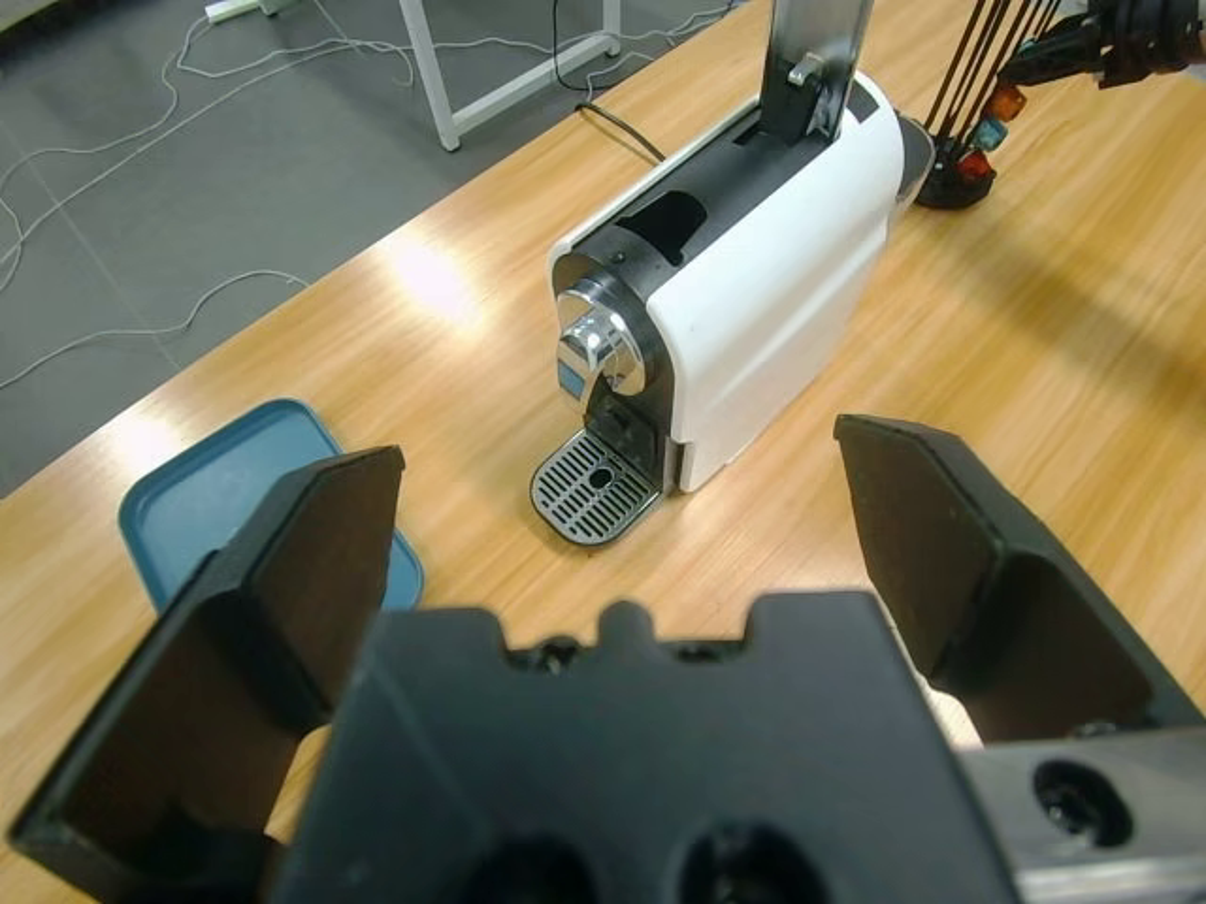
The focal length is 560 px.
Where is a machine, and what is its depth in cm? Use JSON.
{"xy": [705, 292], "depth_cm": 25.8}
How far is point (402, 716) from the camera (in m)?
0.050
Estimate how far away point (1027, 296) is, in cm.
50.5
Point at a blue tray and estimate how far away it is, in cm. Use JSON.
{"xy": [181, 513], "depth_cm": 45.0}
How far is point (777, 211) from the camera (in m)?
0.271
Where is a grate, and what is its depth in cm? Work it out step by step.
Position in the image: (588, 490)
Edges: (551, 458), (627, 528)
Span in the image = sqrt((627 - 551)**2 + (528 - 458)**2) = 103 px
Actual span ~ 8.2 cm
Depth = focal length * actual span / span in the image = 560 * 8.2 / 103 = 44.6 cm
